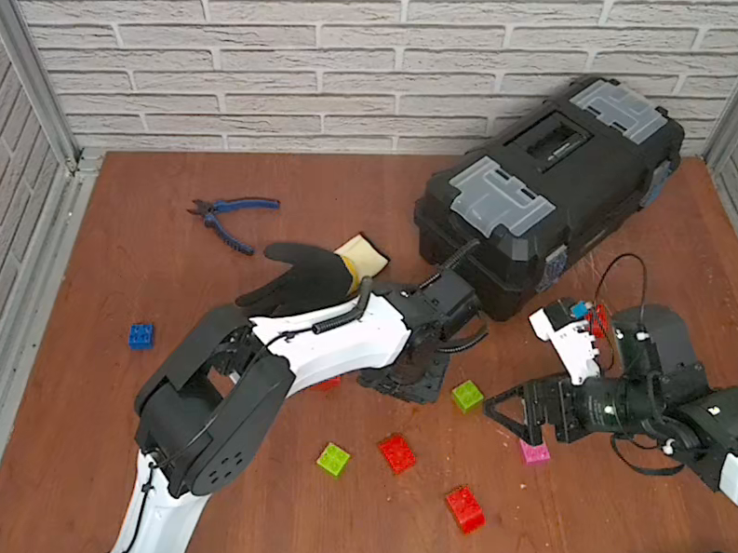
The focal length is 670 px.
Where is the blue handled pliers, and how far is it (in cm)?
(210, 212), 112.5 cm
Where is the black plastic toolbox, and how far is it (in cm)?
(494, 226), 90.5 cm
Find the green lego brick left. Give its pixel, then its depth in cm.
(332, 459), 86.9 cm
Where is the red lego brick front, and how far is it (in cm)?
(468, 513), 83.2 cm
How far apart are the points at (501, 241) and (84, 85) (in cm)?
76.0
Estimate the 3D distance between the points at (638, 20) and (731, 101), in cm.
24.8
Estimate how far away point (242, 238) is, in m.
1.110
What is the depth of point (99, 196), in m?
1.187
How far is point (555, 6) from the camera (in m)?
1.047
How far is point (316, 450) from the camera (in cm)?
88.3
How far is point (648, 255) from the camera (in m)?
1.104
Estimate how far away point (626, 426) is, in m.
0.673
